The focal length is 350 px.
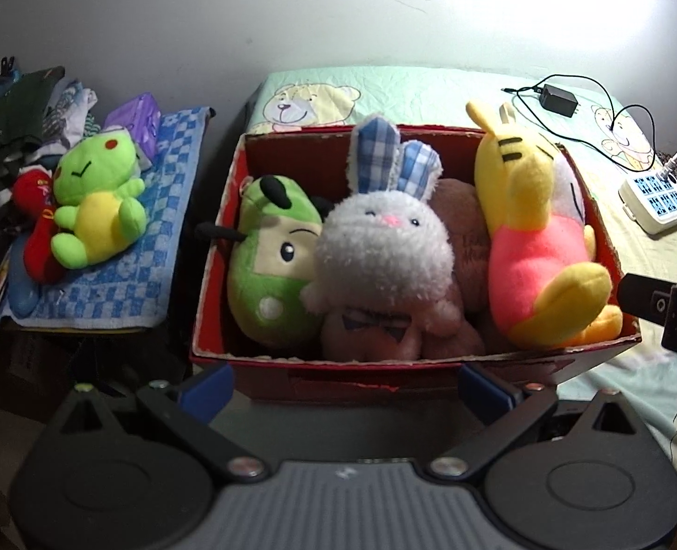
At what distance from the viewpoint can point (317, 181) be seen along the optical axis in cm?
29.9

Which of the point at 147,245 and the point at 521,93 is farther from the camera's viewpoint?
the point at 521,93

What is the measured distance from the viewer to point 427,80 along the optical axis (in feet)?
1.71

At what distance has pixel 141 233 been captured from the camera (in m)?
0.36

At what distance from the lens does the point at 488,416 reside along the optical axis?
103 millimetres

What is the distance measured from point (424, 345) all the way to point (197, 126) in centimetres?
49.9

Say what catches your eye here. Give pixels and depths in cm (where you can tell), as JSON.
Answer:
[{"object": "brown plush", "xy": [464, 231], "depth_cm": 23.8}, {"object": "green frog plush", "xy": [95, 199], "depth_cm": 34.6}, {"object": "red cardboard box", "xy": [385, 381], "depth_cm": 18.3}, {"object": "white power strip", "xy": [655, 199]}, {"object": "blue checked towel", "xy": [119, 274], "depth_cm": 37.3}, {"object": "red toy", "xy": [41, 256]}]

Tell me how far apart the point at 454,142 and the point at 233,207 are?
0.18 meters

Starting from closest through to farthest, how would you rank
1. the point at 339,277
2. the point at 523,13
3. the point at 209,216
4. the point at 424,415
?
the point at 339,277
the point at 424,415
the point at 523,13
the point at 209,216

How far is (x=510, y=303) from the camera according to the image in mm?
175

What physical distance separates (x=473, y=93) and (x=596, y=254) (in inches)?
16.16

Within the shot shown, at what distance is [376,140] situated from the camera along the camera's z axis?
0.19m

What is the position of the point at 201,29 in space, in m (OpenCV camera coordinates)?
(-0.245, -0.432, 0.464)

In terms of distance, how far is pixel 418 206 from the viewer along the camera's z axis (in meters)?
0.19

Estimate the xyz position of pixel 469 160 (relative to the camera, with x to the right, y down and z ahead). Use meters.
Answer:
(0.112, -0.100, 0.275)

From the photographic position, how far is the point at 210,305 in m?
0.20

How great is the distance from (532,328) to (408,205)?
0.313ft
